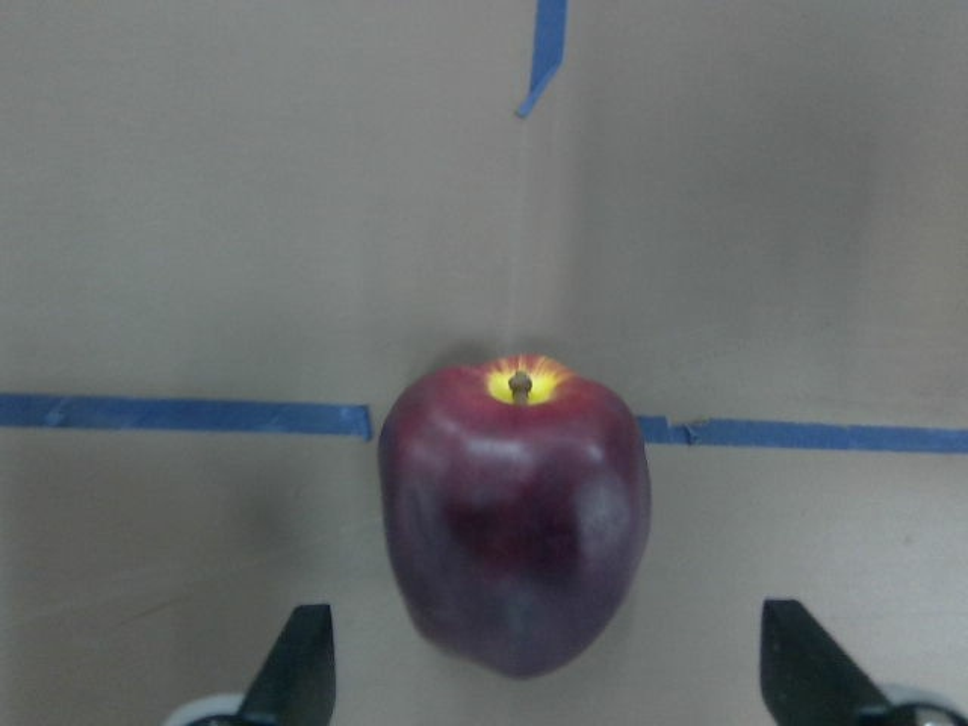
Q1. Which way should you move, and how far in each direction, so you point directly at the blue tape grid at pixel x=21, y=409 (centimeters)? Roughly is fine.
A1. 15 centimetres left, 4 centimetres up.

Q2. What is the projected distance from the fingertips to the blue tape grid at pixel x=21, y=409 along the approach direction (centimeters)? Roughly is fine.
A2. 4 centimetres.

